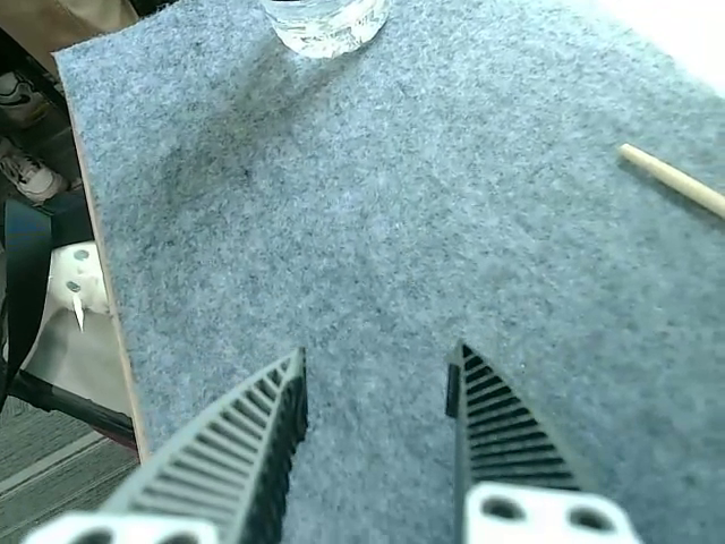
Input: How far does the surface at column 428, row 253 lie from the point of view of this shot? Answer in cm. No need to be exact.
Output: 19 centimeters
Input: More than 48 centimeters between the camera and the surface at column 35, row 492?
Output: Yes
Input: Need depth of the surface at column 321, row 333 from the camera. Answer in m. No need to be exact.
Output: 0.19 meters
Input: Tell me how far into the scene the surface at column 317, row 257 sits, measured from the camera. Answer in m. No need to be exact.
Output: 0.20 meters
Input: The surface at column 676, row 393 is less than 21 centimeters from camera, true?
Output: Yes
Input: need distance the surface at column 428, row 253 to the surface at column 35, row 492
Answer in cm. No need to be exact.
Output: 107 centimeters
